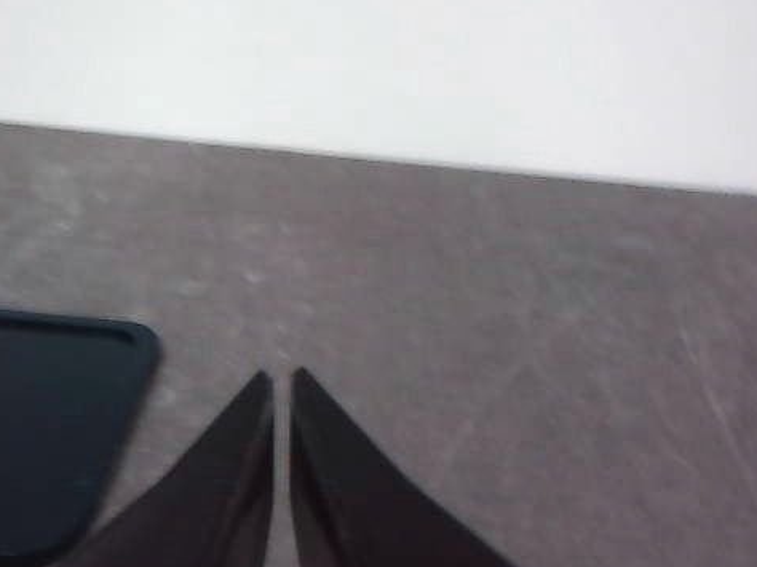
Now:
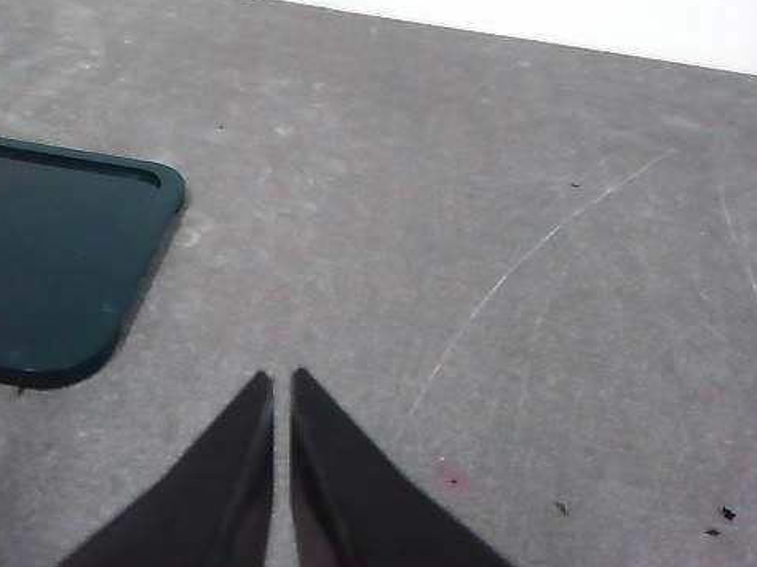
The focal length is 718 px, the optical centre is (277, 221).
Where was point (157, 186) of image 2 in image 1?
[131, 345]
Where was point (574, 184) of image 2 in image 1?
[535, 314]
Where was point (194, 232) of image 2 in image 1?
[169, 391]
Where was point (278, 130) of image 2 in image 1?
[250, 277]
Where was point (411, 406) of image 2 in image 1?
hidden
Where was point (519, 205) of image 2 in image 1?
[484, 339]
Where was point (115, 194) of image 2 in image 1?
[91, 357]
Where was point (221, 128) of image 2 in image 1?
[194, 280]
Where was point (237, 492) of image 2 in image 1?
on the gripper
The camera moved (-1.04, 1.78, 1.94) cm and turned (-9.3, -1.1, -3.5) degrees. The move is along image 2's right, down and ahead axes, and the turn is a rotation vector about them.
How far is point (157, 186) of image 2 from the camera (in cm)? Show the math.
Match in image 1: (131, 345)
Lens distortion: small
With the camera's turn undone = (131, 345) rotated by (9.3, 1.1, 3.5) degrees = (144, 219)
Parallax in y = 219 - 186 = 33 px
Pixels from centre = 219 - 221 = -2 px
Depth = (focal length * move down - pixels from centre * move ahead) / parallax = (718 * 1.78 - (-2) * 1.94) / 33 = (1278.04 - (-3.88)) / 33 = 1281.92 / 33 = 38.8 cm
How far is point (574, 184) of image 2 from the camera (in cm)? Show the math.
Match in image 1: (535, 314)
Lens distortion: small
With the camera's turn undone = (535, 314) rotated by (9.3, 1.1, 3.5) degrees = (546, 213)
Parallax in y = 213 - 184 = 29 px
Pixels from centre = 213 - 221 = -8 px
Depth = (focal length * move down - pixels from centre * move ahead) / parallax = (718 * 1.78 - (-8) * 1.94) / 29 = (1278.04 - (-15.52)) / 29 = 1293.56 / 29 = 44.6 cm
